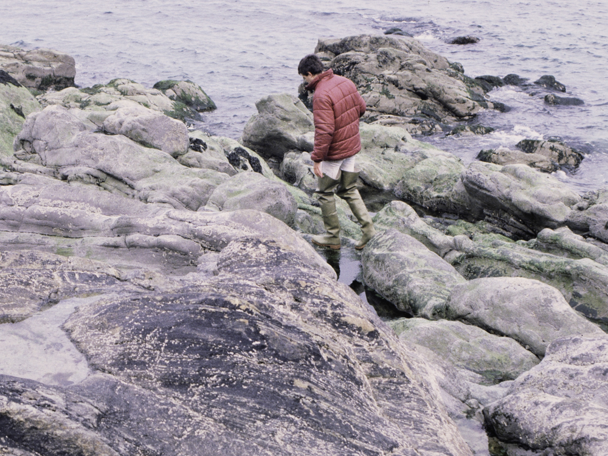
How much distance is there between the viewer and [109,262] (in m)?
10.8

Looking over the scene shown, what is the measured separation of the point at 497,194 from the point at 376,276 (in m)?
5.21

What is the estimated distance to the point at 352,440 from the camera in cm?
720

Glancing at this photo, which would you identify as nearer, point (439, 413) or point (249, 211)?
point (439, 413)

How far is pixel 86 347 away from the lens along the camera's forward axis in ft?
25.7

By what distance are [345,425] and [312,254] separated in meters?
4.30

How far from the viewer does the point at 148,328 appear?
7822mm

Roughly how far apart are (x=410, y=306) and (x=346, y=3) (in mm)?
41479

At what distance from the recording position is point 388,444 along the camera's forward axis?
292 inches

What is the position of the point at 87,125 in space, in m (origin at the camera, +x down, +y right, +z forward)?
(-2.67, -5.68, 18.23)

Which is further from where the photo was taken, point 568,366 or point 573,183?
point 573,183

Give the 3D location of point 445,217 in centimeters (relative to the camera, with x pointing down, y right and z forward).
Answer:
(-25, 379, 1998)

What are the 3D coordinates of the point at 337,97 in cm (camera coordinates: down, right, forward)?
(-267, 64, 1512)

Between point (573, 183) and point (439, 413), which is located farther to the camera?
point (573, 183)

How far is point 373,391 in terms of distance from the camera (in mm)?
8248

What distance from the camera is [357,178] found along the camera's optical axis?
19542 millimetres

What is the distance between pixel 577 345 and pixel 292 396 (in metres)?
4.86

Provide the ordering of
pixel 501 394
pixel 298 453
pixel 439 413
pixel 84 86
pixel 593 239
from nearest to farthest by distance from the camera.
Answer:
pixel 298 453, pixel 439 413, pixel 501 394, pixel 593 239, pixel 84 86

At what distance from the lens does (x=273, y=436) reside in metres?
6.75

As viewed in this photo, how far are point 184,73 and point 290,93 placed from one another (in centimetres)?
929

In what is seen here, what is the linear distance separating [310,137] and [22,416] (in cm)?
1931

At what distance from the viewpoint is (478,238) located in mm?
17864

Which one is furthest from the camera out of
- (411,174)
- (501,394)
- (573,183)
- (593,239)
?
(573,183)
